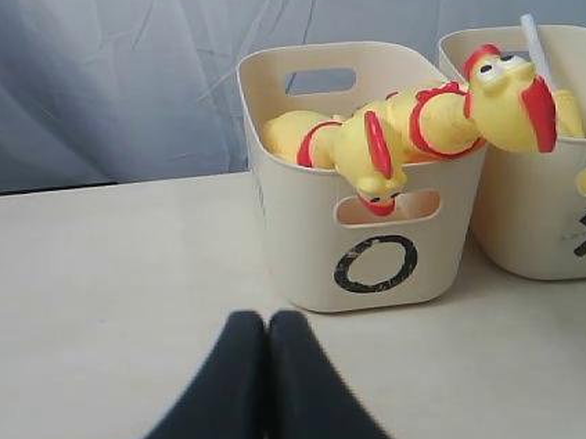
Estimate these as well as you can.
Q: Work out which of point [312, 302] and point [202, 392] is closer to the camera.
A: point [202, 392]
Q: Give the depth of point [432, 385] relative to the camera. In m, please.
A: roughly 0.504 metres
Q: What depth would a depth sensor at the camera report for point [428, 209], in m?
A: roughly 0.514 metres
